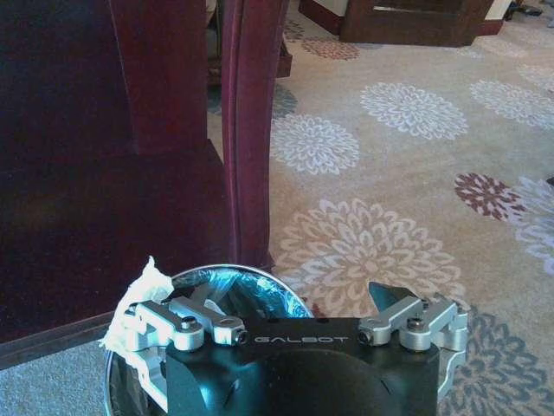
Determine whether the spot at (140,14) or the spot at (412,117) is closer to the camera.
It's the spot at (140,14).
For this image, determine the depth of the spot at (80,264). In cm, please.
About 63.7 cm.
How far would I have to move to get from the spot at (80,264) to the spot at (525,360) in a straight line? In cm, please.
I get 88.3 cm.
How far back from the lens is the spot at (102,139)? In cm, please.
Maybe 78.5 cm.
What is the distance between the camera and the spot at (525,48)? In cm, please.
About 213.8 cm from the camera.
